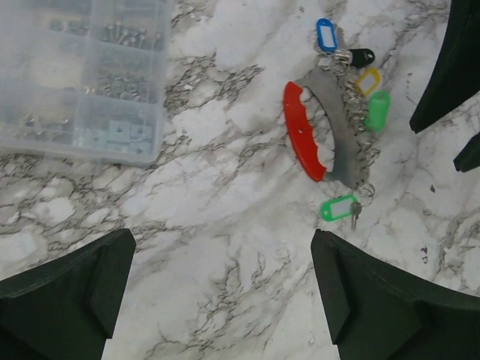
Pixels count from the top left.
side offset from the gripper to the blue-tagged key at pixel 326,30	4.7 in to the right
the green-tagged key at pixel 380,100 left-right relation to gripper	Right
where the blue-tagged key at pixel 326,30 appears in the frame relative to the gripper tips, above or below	Above
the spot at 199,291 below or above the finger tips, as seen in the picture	Below
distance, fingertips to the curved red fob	9.5 in
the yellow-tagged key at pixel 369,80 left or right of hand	Right
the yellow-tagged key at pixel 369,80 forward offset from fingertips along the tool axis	11.4 in
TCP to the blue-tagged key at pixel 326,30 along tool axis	13.1 in
